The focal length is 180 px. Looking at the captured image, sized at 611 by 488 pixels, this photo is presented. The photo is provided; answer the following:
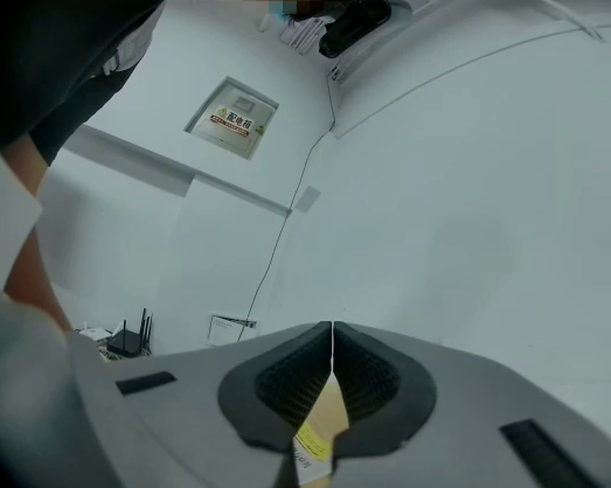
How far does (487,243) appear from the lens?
1.015 feet

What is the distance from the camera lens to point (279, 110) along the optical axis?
3.892ft

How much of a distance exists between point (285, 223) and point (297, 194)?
22.7 cm

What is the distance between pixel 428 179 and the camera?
0.510 metres

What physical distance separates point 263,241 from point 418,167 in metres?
1.015

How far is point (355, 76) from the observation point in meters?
1.275

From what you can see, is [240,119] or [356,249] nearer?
[356,249]

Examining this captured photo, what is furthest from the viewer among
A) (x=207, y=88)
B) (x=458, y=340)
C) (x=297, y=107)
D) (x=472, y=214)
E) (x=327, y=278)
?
(x=297, y=107)

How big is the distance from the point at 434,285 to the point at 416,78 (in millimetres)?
1117

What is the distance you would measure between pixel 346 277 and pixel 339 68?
2.000 meters

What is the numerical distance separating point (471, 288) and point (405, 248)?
0.245 meters

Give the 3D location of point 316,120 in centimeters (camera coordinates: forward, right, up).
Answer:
(132.4, 6.3, 106.2)

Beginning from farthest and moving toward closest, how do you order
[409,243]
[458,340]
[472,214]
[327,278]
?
1. [327,278]
2. [409,243]
3. [472,214]
4. [458,340]

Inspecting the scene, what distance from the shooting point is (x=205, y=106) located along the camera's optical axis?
972 millimetres

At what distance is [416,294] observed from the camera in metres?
0.459

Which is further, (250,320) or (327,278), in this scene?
(250,320)

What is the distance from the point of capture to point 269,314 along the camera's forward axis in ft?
4.074

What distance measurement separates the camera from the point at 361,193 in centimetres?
81.5

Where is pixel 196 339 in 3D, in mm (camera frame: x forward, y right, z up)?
(1017, -717, -616)

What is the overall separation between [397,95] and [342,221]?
2.775 feet

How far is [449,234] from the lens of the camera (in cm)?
41.1

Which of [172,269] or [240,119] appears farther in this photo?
[240,119]

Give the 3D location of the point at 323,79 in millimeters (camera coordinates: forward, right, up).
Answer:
(1367, 119, 1654)
